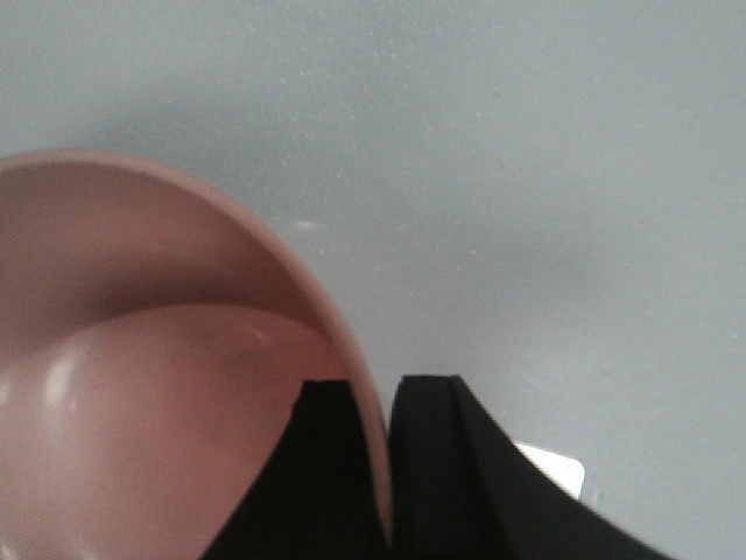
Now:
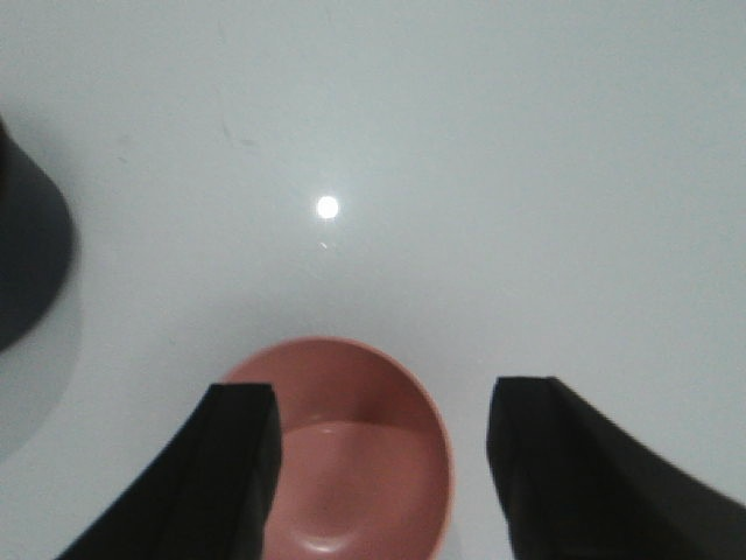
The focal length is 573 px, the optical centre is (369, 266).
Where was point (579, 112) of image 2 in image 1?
out of view
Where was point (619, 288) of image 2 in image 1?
out of view
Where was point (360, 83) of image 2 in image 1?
out of view
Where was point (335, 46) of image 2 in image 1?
out of view
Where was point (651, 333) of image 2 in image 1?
out of view
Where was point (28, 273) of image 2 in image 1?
out of view
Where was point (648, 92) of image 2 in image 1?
out of view
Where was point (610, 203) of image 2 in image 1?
out of view
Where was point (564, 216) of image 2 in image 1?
out of view
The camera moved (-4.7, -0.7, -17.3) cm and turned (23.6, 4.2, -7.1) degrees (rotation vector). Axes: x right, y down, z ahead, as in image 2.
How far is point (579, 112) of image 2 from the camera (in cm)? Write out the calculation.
In image 1: out of view, so can't triangulate
Estimated depth ≈ 44.6 cm
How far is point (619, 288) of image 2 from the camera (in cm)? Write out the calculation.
In image 1: out of view, so can't triangulate
Estimated depth ≈ 38.4 cm
